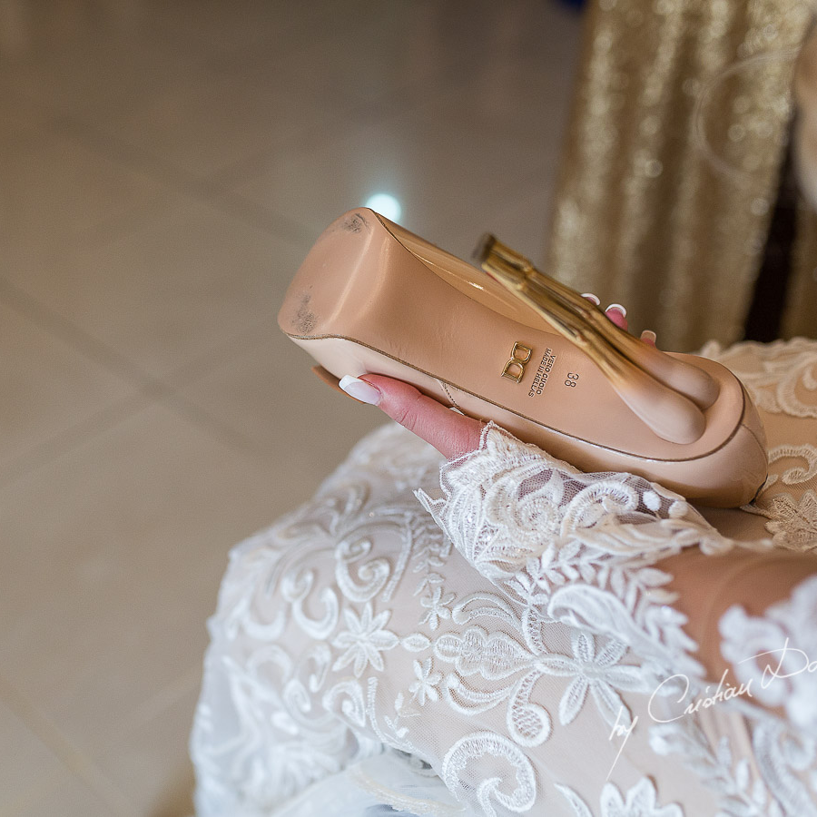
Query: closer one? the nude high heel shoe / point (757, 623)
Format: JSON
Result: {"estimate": "point (757, 623)"}
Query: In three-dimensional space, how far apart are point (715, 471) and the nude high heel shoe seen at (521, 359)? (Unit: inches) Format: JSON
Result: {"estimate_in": 3.7}
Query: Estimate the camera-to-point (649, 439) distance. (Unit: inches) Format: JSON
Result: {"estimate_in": 17.5}
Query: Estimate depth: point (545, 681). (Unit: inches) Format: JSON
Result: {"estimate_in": 15.8}
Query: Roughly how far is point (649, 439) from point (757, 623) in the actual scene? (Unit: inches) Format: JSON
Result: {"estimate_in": 4.3}
